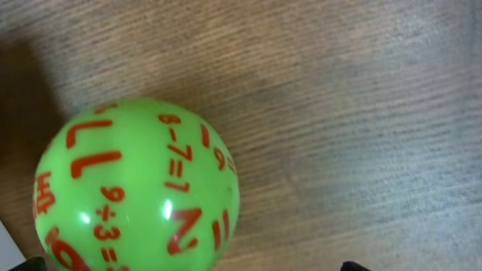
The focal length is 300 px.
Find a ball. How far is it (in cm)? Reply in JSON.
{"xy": [136, 184], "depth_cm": 7.2}
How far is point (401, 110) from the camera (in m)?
0.123
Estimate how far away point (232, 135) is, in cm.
12.8
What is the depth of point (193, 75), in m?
0.119
